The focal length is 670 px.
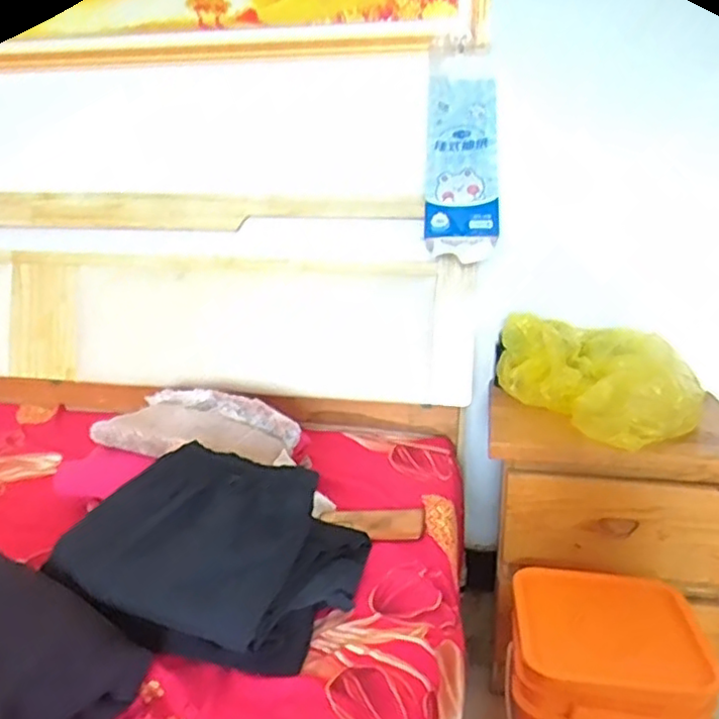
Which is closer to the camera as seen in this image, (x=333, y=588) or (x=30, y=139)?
(x=333, y=588)

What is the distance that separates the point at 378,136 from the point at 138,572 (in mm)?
897

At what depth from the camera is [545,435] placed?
3.466ft

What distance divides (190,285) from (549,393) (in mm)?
717

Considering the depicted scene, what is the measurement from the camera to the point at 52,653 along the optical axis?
67.5 cm

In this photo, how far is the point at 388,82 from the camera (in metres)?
1.273

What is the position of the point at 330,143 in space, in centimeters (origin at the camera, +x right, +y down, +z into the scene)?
(-5.8, -43.2, 134.2)

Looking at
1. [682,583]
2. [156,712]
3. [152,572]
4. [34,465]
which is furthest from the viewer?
[34,465]

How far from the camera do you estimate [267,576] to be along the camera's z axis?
0.740m

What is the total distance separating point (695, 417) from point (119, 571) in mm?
866

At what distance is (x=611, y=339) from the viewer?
1.135 meters

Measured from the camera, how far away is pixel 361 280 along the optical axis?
129.7 centimetres

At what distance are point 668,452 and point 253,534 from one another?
61.4 centimetres

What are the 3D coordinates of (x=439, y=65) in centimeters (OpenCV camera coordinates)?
(14.9, -54.5, 124.0)

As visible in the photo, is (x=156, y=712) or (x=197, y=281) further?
(x=197, y=281)

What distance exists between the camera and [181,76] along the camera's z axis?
54.70 inches

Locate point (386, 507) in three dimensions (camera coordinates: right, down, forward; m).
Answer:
(0.041, 0.227, 1.026)

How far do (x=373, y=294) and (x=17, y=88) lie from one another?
2.861 ft

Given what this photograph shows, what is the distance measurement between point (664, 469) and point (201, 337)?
2.905 ft

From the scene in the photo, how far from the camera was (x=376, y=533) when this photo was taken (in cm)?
94.8

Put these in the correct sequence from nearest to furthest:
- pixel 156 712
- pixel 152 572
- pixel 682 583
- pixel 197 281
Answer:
1. pixel 156 712
2. pixel 152 572
3. pixel 682 583
4. pixel 197 281

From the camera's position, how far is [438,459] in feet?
3.852
